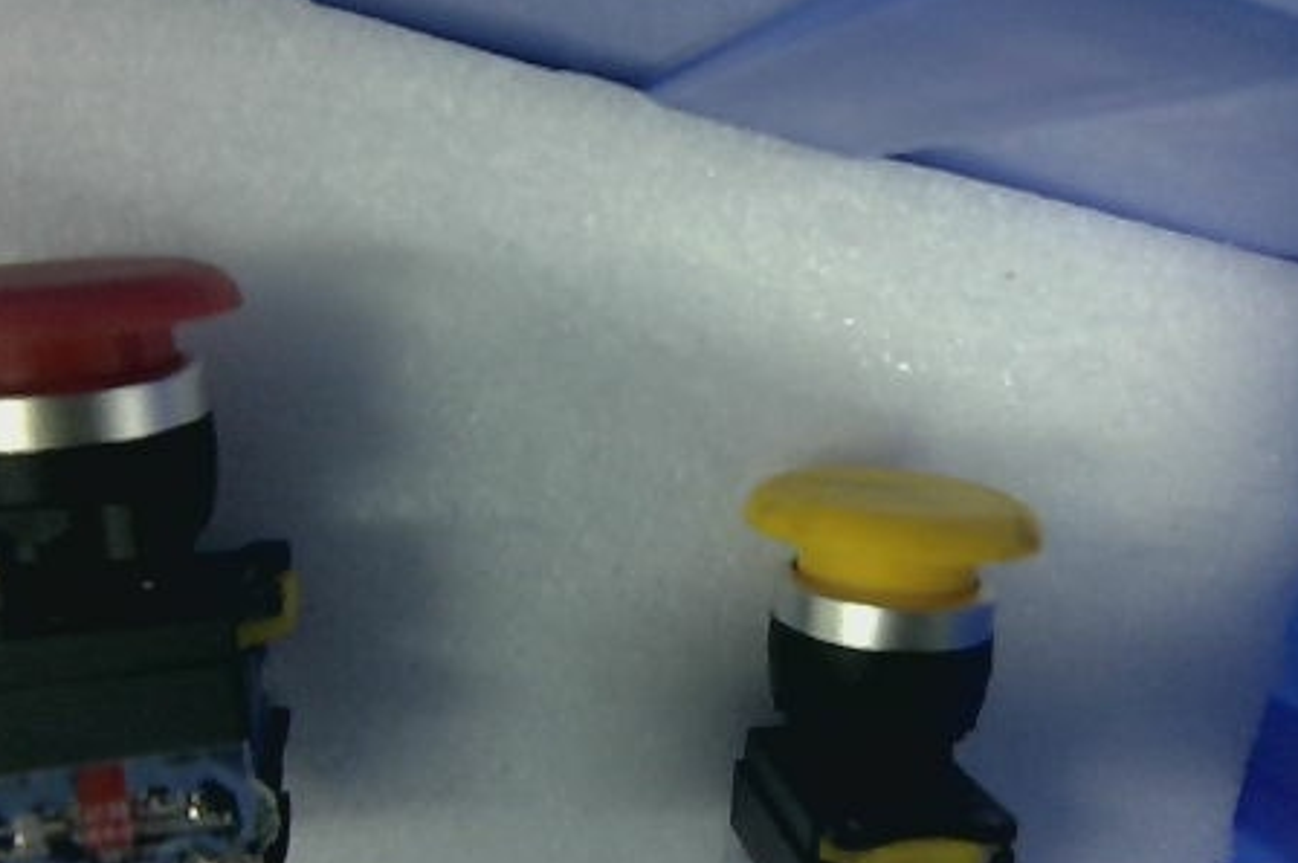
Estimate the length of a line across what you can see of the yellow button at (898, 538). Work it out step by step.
Physical span ≈ 3.5 cm
Endpoints: (749, 520), (1028, 555)
Span in the image = √((1028 − 749)² + (555 − 520)²) = 281 px
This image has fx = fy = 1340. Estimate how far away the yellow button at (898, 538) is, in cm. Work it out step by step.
Distance = focal length × physical span / span in the image = 1340 × 3.5 / 281 = 16.7 cm
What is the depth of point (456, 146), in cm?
17.6
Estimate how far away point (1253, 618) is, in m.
0.213
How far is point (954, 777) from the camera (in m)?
0.174
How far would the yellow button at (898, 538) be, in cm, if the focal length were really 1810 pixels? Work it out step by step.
Distance = focal length × physical span / span in the image = 1810 × 3.5 / 281 = 22.5 cm
